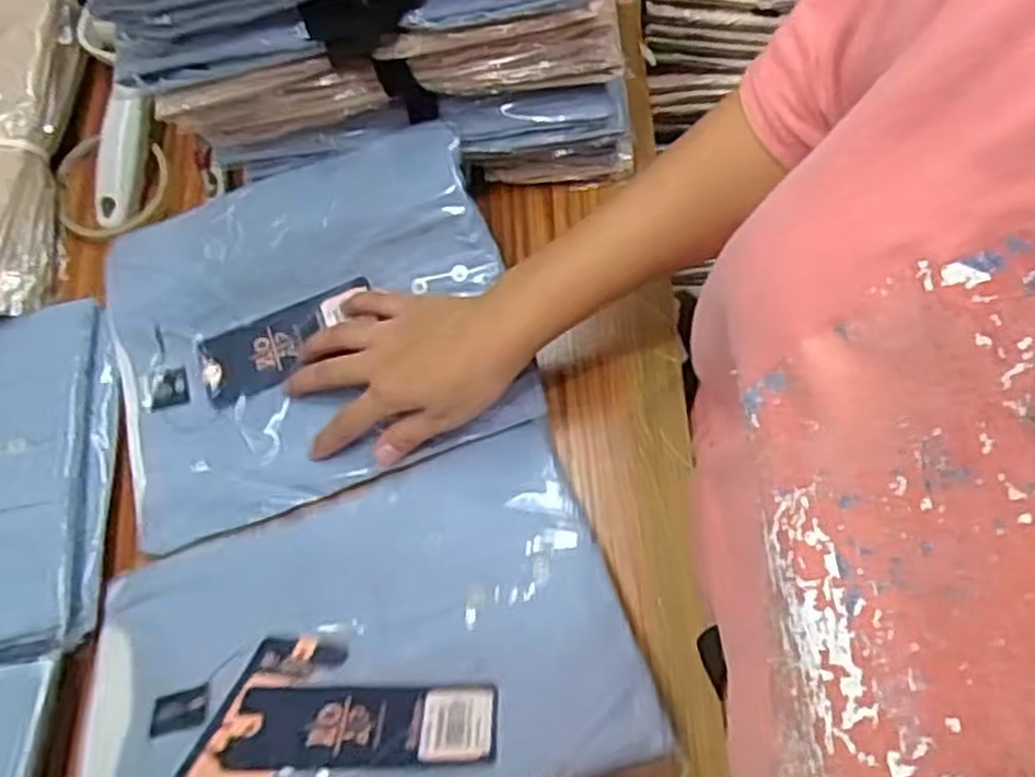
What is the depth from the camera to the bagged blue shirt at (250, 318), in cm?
53.3
